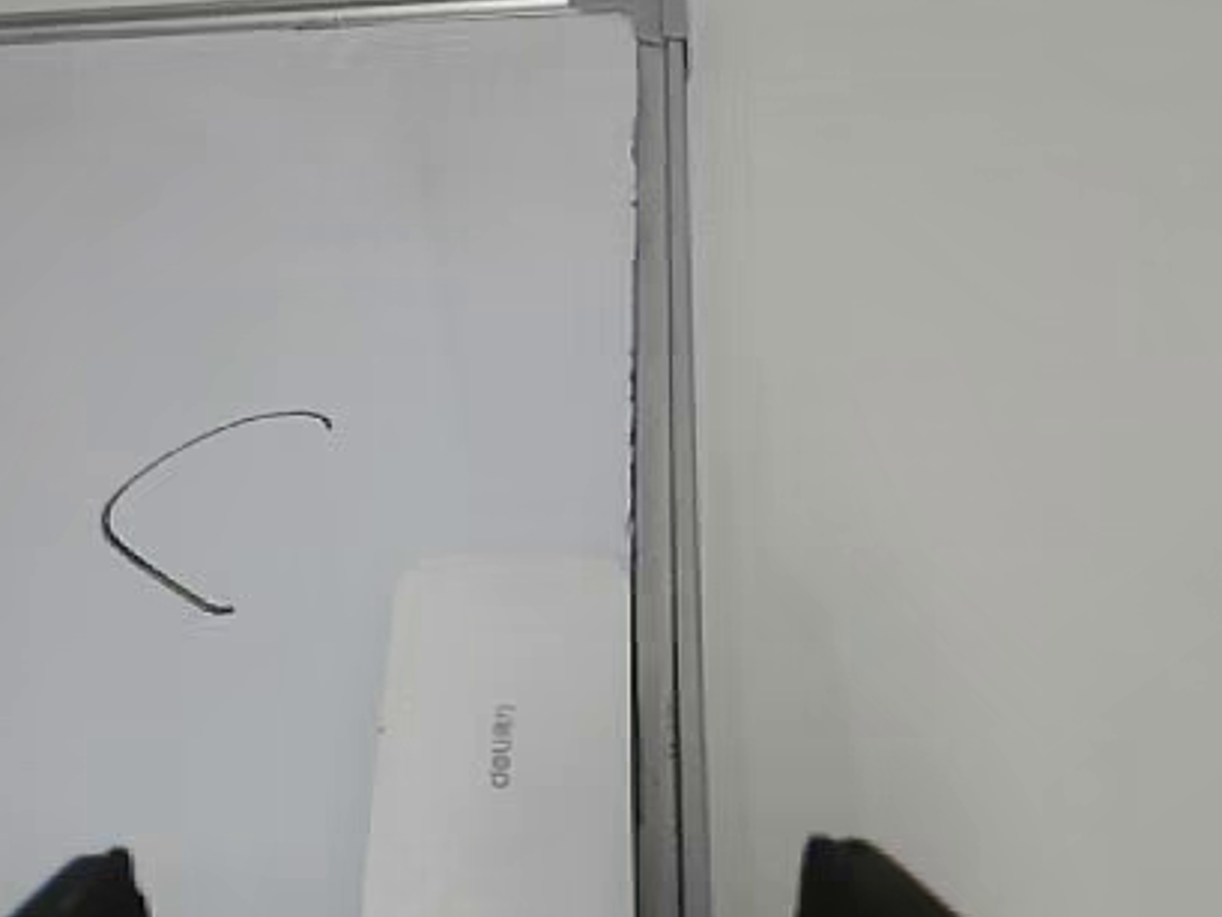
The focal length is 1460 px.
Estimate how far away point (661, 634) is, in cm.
39.5
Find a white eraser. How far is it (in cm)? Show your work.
Location: (500, 882)
Endpoints: (374, 804), (631, 804)
Apparent span = 631 − 374 = 257 px
True span ≈ 6.4 cm
Distance from the camera = focal length × true span / apparent span = 1460 × 6.4 / 257 = 36.4 cm
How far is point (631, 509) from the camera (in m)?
0.418
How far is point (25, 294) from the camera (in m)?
0.501
